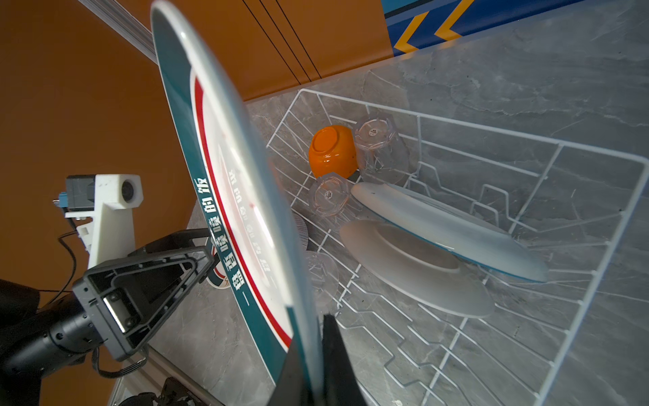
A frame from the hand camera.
Does the point at x=361, y=51 fall at a range of less than 280 millimeters from the camera? Answer yes or no.
Answer:
no
Measure how far the point at x=539, y=177 and the point at x=537, y=203 are from each other. No need to be exact.
Answer:
36 millimeters
am i right that the point at x=391, y=77 is further from camera than the point at x=537, y=203
Answer yes or no.
Answer:
yes
Tell me the distance from the camera to the point at x=539, y=177. No need to be exact.
Answer:
312 millimeters
Is the distance from the camera to the point at x=132, y=258 smaller than the distance from the camera to the point at x=436, y=88? Answer yes or no.
Answer:
yes
What distance separates the point at x=329, y=20 from the camera? No need to be exact.
Answer:
502 millimeters
So how far is the point at x=329, y=20 from the point at x=436, y=88? No need to be exact.
Answer:
271 millimeters
